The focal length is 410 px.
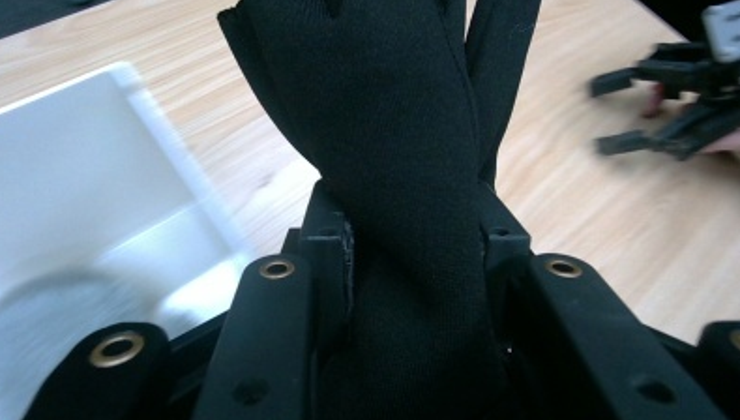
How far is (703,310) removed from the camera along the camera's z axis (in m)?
0.350

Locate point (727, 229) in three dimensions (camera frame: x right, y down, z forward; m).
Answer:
(0.349, 0.019, 0.393)

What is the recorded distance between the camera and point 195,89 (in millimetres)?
359

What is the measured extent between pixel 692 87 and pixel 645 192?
101 millimetres

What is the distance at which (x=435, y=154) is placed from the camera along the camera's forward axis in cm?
8.8

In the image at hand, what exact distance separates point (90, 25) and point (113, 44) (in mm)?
31

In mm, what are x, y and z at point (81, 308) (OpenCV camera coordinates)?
(-187, 64, 260)

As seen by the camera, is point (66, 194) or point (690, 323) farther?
point (690, 323)

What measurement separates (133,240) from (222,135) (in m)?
0.110

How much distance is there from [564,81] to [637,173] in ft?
0.409

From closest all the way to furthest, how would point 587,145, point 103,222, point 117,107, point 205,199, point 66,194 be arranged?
point 117,107 < point 66,194 < point 103,222 < point 205,199 < point 587,145

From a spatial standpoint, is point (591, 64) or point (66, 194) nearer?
point (66, 194)

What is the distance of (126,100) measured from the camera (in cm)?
20.2

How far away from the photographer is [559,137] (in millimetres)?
409

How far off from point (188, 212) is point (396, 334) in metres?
0.261

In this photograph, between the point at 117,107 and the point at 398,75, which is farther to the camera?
the point at 117,107

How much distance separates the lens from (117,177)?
0.780 ft

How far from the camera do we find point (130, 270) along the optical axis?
279mm

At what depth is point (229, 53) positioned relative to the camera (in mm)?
382

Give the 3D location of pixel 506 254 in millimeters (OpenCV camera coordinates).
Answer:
(29, 9, 85)

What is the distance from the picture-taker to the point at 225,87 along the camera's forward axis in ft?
1.200

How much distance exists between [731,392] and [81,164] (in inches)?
10.42

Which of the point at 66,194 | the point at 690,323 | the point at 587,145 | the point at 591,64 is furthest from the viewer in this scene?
the point at 591,64
